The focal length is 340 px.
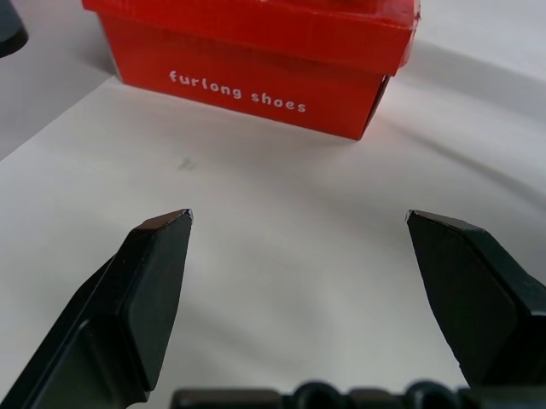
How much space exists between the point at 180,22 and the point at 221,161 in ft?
0.286

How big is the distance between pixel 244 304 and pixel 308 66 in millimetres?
144

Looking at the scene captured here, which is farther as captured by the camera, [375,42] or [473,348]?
[375,42]

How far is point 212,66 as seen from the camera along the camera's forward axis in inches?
8.75

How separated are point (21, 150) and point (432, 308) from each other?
24.3 centimetres

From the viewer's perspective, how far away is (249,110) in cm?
24.3

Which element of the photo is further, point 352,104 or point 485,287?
point 352,104

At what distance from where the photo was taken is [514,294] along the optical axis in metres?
0.061

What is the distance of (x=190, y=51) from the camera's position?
0.219 metres

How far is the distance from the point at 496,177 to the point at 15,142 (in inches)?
12.37

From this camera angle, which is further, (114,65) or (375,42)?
(114,65)

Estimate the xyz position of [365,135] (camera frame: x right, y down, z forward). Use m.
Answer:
(0.065, -0.050, 0.236)

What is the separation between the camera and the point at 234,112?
0.795 ft

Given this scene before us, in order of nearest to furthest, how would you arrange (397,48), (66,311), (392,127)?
(66,311)
(397,48)
(392,127)

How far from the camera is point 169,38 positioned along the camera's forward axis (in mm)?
216

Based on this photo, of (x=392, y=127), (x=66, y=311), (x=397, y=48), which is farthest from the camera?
(x=392, y=127)

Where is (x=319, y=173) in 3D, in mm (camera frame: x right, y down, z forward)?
(29, -20, 211)

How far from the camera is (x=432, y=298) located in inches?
3.49

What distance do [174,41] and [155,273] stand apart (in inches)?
7.59

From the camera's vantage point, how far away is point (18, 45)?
28.2 centimetres

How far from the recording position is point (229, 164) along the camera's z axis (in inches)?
8.30

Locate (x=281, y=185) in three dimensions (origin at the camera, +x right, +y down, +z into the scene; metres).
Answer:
(0.005, -0.012, 0.203)

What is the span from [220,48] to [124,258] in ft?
0.589
